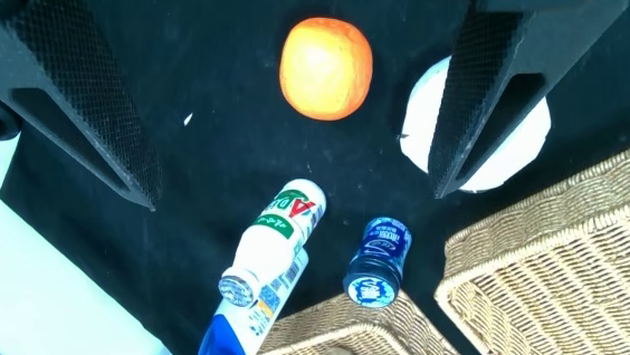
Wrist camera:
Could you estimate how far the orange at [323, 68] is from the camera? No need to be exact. 25 centimeters
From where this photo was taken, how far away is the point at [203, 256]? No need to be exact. 52 centimeters
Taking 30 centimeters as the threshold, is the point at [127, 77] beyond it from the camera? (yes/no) Yes
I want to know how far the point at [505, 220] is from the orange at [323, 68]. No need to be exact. 20 centimeters
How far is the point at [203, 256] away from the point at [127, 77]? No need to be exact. 26 centimeters
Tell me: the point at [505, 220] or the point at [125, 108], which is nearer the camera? The point at [125, 108]
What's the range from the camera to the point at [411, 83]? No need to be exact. 29 centimeters
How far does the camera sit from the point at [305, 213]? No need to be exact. 35 centimeters
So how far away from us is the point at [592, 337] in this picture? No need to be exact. 33 centimeters
